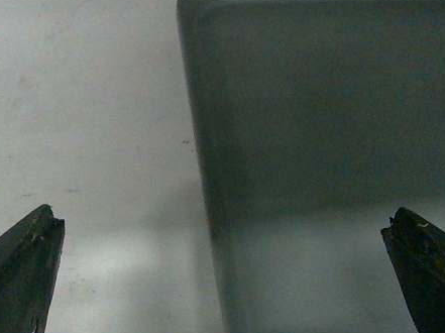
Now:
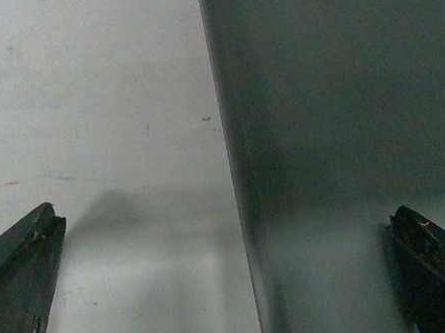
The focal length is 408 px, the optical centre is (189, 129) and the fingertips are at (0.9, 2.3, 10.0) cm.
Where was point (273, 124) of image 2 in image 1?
[241, 148]
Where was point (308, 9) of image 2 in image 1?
[276, 44]
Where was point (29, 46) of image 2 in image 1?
[38, 79]
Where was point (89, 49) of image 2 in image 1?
[88, 81]
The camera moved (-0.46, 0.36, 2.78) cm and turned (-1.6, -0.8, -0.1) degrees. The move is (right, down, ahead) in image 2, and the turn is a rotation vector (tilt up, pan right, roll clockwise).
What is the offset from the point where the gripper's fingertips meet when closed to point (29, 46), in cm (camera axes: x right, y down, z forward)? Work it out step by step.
In image 1: (38, 79)
Lens distortion: small
Without the rotation = (38, 79) rotated by (1.6, 0.8, 0.1) degrees = (44, 67)
Parallax in y = 67 − 46 = 21 px
Pixels from centre = 67 − 129 = -62 px
Depth = (focal length × move down − pixels from centre × move ahead) ÷ parallax = (408 × 0.36 − (-62) × 2.78) ÷ 21 = (146.88 − (-172.36)) ÷ 21 = 319.24 ÷ 21 = 15.2 cm
Right of the camera = (x − centre x) × depth ÷ focal length = (29 − 189) × 15.2 ÷ 408 = -6.0 cm
Down from the camera = (y − centre y) × depth ÷ focal length = (46 − 129) × 15.2 ÷ 408 = -3.1 cm
From the fingertips = (right, down, depth) − fingertips = (-6.0, -3.1, 15.2) − (0.9, 2.3, 10.0) = (-6.9, -5.4, 5.2) cm
Between the fingers? no
